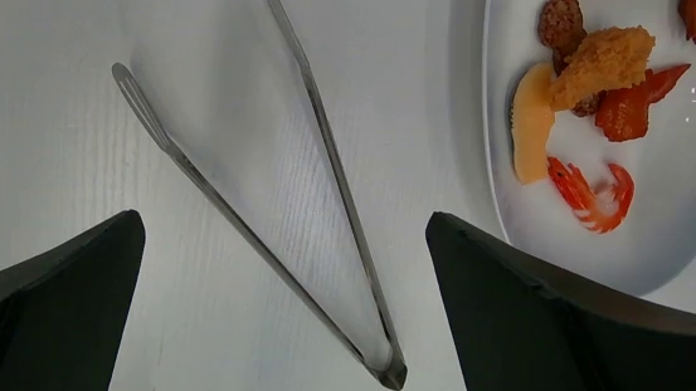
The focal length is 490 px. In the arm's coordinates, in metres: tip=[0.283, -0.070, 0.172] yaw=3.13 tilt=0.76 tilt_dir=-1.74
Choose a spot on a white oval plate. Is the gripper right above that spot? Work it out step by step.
White oval plate: pixel (636, 258)
Going straight down, the gripper lands at: (251, 163)
Error right in the image ≈ 0.266 m
Error up in the image ≈ -0.065 m
Image right, in the arm's axes = (cos(yaw), sin(yaw)) = (cos(3.13), sin(3.13)) = (-1.000, 0.012)
Image up, in the arm's axes = (-sin(yaw), cos(yaw)) = (-0.012, -1.000)
Move = error right × image right + error up × image up = 0.266 × (-1.000, 0.012) + (-0.065) × (-0.012, -1.000) = (-0.265, 0.068) m
New position = tip + move = (0.283, -0.070) + (-0.265, 0.068) = (0.018, -0.002) m
Length of the move = √((-0.265)² + 0.068²) = 0.274 m
Lined up (within 0.02 m)? 0.274 ≥ 0.02, so no
